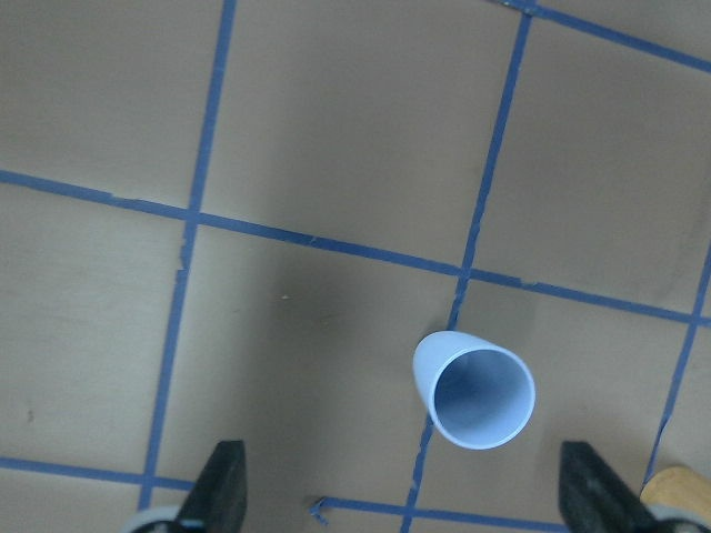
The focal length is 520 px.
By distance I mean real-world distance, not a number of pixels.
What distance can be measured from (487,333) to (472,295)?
0.128 ft

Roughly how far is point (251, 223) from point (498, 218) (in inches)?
8.60

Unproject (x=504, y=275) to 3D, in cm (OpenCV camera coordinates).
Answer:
(13.4, 0.7, 47.3)

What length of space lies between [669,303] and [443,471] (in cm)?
27.4

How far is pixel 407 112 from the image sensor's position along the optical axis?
0.440m

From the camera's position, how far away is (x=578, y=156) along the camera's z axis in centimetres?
46.8

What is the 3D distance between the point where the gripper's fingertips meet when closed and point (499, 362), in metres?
0.273

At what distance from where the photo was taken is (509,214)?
0.466 m

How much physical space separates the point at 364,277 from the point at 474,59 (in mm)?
210

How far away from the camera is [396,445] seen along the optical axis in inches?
18.90

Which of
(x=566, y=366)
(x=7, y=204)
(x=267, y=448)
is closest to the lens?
(x=7, y=204)

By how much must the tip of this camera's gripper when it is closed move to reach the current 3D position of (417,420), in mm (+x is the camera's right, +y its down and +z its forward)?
(42, 84, 320)

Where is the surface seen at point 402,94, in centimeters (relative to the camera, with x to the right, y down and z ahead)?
(3.8, -14.8, 43.8)

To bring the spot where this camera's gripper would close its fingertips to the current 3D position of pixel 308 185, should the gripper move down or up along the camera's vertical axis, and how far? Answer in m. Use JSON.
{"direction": "up", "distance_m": 0.127}

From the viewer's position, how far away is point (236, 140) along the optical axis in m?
0.423

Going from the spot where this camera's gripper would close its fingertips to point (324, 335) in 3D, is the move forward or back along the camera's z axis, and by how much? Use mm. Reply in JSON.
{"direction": "forward", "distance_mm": 296}

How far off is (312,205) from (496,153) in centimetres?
16.9

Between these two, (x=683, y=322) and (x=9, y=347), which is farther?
(x=683, y=322)

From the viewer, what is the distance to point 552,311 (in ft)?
1.592

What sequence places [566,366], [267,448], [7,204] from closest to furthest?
[7,204] < [267,448] < [566,366]

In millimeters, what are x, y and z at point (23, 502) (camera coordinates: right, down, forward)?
(-286, 200, 438)

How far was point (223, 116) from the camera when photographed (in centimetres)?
41.9

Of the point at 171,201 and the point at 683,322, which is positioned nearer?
the point at 171,201

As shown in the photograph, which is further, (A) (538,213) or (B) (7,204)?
(A) (538,213)

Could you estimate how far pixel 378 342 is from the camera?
1.522 feet

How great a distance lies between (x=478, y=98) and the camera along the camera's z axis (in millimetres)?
448

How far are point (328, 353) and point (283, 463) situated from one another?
0.109 metres
